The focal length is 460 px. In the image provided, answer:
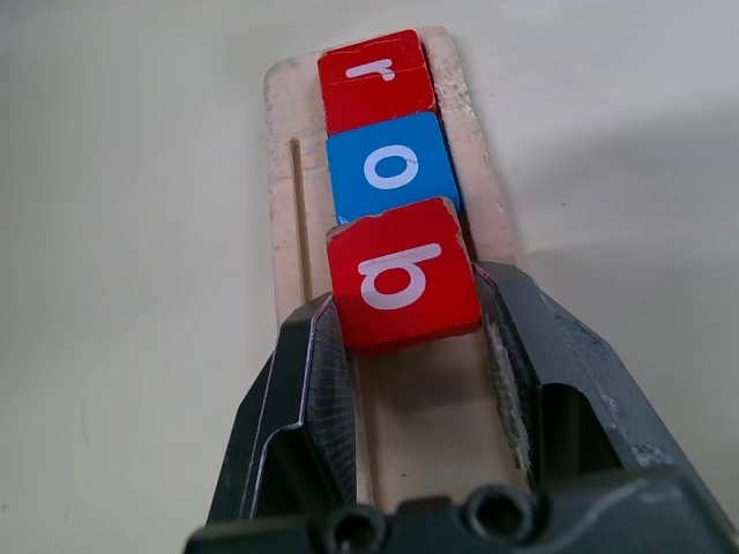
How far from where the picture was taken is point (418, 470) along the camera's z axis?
0.098 meters

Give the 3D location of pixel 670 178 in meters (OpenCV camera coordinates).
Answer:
(0.078, -0.025, 0.114)

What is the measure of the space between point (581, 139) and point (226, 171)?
0.100 m

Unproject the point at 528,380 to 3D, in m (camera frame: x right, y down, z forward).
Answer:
(0.023, 0.015, 0.064)

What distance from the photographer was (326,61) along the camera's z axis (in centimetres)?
13.5

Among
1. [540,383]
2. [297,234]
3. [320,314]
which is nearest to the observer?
[540,383]

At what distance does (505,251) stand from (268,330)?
62 mm

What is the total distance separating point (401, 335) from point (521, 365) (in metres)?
0.030

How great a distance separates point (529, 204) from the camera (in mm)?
116

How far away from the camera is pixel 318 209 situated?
12.2 cm

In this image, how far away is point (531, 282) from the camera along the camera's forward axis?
0.265 feet

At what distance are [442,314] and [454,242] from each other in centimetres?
1.6

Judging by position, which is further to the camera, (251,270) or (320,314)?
(251,270)

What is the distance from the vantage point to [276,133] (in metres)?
0.133

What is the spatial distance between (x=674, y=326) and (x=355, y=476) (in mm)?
78

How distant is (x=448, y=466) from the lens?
0.317 feet

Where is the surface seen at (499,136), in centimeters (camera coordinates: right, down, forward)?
(3.7, -3.8, 12.4)

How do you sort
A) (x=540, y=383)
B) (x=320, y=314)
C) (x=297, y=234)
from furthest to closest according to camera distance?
(x=297, y=234), (x=320, y=314), (x=540, y=383)

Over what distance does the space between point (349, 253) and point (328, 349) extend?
0.025 meters

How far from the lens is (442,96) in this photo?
0.129 m

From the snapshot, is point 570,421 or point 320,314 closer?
point 570,421

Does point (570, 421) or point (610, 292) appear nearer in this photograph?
point (570, 421)

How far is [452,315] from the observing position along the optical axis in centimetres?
9.1
